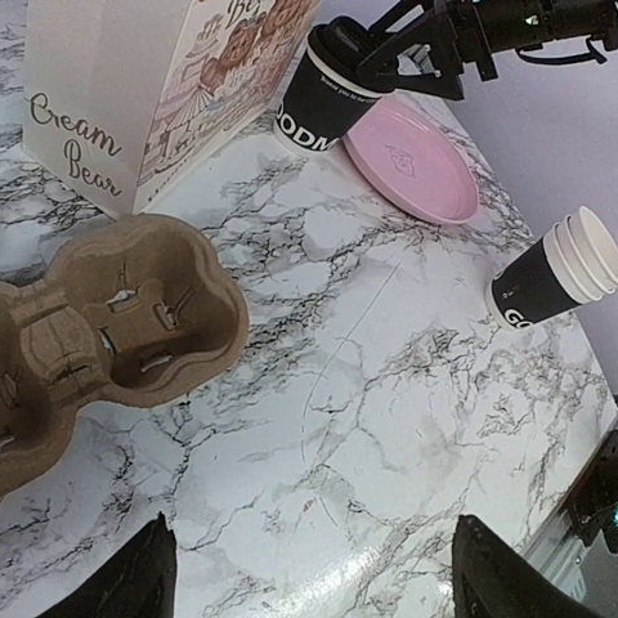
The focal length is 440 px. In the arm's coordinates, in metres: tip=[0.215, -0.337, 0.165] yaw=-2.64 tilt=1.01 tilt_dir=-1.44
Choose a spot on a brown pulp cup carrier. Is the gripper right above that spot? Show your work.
Brown pulp cup carrier: at (134, 318)
Where the gripper would land: (174, 530)
Offset right in the picture ≈ -0.037 m
Offset up in the picture ≈ 0.123 m
Picture right, in the arm's axes = (cos(yaw), sin(yaw)) = (cos(-2.64), sin(-2.64)) = (-0.877, -0.481)
Picture up, in the arm's axes = (-sin(yaw), cos(yaw)) = (0.481, -0.877)
Move = offset right * picture right + offset up * picture up = -0.037 * (-0.877, -0.481) + 0.123 * (0.481, -0.877) = (0.092, -0.090) m
New position = tip + move = (0.215, -0.337) + (0.092, -0.090) = (0.307, -0.427) m
Distance to move = sqrt(0.092^2 + (-0.090)^2) = 0.129 m
Lined up (within 0.02 m)? 0.129 >= 0.02, so no
